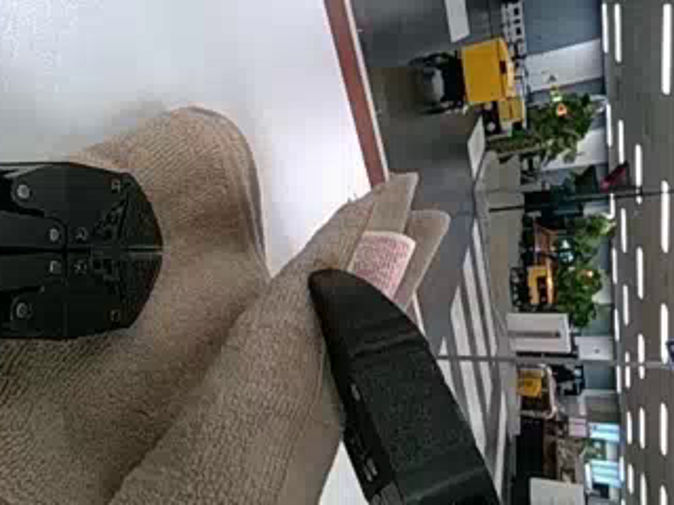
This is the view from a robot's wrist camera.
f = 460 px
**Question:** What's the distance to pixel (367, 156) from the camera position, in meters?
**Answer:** 2.957 m

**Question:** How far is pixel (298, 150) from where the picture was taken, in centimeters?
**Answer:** 36.3 cm

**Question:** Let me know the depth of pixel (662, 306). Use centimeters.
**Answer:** 834.6 cm

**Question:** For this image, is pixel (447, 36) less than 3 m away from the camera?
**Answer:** No

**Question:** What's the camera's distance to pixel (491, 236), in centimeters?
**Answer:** 726.0 cm

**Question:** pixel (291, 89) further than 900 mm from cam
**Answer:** No

